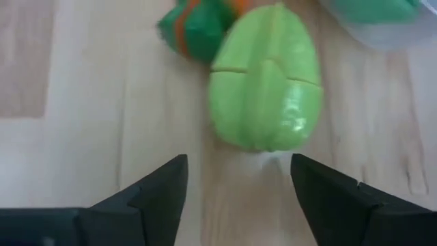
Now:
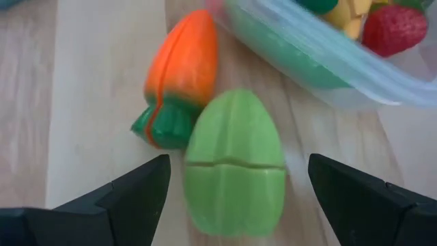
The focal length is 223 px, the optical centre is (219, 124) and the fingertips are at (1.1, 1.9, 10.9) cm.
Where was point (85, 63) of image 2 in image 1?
out of view
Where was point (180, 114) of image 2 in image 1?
[215, 15]
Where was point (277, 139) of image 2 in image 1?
[315, 60]
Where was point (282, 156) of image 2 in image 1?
[318, 77]
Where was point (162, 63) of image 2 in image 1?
out of view
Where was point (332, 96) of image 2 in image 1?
[370, 33]
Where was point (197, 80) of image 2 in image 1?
out of view
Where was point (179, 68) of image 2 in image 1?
out of view
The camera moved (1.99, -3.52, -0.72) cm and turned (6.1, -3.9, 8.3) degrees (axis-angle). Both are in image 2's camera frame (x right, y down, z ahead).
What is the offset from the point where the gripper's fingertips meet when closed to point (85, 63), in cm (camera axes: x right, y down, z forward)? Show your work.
Match in image 1: out of view, so can't triangulate
Estimated depth ≈ 16.4 cm
Right of the camera ≈ -10.0 cm
Down from the camera ≈ -4.6 cm
Offset = (right, down, depth) − fingertips = (-10.0, -4.6, 16.4) − (1.1, 1.9, 10.9) = (-11.1, -6.5, 5.5) cm
Would the fingertips close on that exact spot? no
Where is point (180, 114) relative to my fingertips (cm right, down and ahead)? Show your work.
Match in image 1: (215, 15)
Lens distortion: small
With the camera's turn undone = (215, 15) rotated by (-6.1, 3.9, -8.3) degrees = (217, 44)
Shift in y = 44 − 114 = -70 px
Pixels from centre = 44 − 124 = -80 px
Depth = (focal length × move down − pixels from centre × move ahead) / shift = (223 × (-3.52) − (-80) × (-0.72)) / (-70) = (-784.96 − 57.6) / (-70) = -842.56 / (-70) = 12.0 cm
Right of the camera = (x − centre x) × depth / focal length = (180 − 219) × 12.0 / 223 = -2.1 cm
Down from the camera = (y − centre y) × depth / focal length = (114 − 124) × 12.0 / 223 = -0.5 cm
Offset = (right, down, depth) − fingertips = (-2.1, -0.5, 12.0) − (1.1, 1.9, 10.9) = (-3.2, -2.4, 1.1) cm
Would the fingertips close on that exact spot? no
